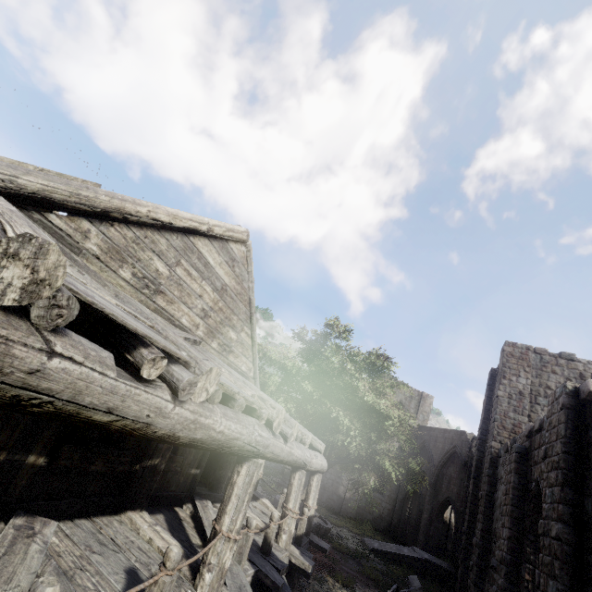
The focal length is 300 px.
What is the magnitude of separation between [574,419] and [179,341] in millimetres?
8591

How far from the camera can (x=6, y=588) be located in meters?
2.69

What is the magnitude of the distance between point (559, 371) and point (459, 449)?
11913 mm

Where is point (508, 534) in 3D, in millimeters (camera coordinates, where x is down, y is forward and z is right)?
(7475, 9289, 6662)

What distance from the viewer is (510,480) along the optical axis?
10.2 metres

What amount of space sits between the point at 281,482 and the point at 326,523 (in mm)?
8434

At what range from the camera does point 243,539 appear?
543 centimetres

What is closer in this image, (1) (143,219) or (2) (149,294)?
(1) (143,219)

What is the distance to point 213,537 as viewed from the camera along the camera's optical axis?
14.5 feet

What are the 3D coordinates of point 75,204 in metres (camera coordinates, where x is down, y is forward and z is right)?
(-1.23, 4.01, -2.99)

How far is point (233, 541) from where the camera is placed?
4434mm

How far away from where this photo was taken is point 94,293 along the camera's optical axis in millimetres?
2871

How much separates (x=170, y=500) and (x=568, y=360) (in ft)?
64.6

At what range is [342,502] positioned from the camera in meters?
26.9

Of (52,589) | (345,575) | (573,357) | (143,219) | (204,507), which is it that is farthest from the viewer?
(573,357)

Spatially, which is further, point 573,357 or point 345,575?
point 573,357

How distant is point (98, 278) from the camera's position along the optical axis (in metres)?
4.27

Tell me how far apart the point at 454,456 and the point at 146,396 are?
2903 cm

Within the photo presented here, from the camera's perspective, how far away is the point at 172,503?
672cm

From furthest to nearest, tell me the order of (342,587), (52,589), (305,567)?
(342,587) > (305,567) > (52,589)

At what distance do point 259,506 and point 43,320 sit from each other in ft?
35.4

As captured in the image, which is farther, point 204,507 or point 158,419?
point 204,507

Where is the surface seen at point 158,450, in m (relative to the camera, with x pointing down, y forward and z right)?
(2.87, 5.48, -2.54)
